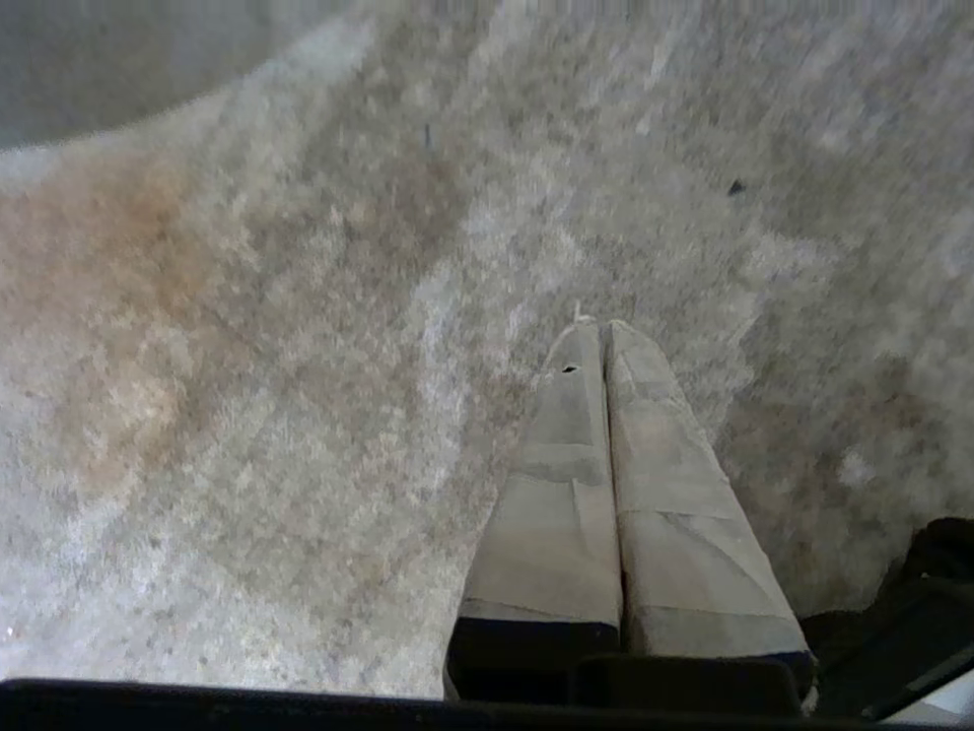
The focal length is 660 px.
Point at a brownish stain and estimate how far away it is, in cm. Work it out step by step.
Pixel: (71, 270)
Opposite edges: (33, 183), (165, 453)
Size in pixels = sqrt((165 - 33)^2 + (453 - 183)^2) = 301 px
Actual size ≈ 24.4 cm
Depth = focal length * actual size / size in pixels = 660 * 24.4 / 301 = 53.5 cm
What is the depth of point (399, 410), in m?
0.542
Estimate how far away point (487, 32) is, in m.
0.514
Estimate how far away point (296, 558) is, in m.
0.556
